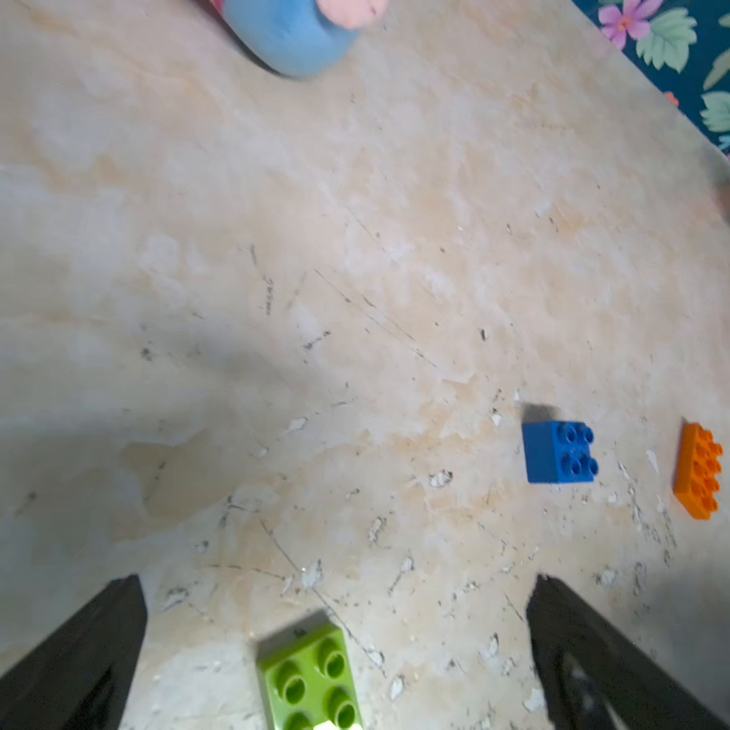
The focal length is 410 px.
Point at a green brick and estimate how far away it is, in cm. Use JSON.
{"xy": [311, 675], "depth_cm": 14.5}
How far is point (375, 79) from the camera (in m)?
0.241
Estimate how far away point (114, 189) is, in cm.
15.8
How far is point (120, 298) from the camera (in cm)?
15.1
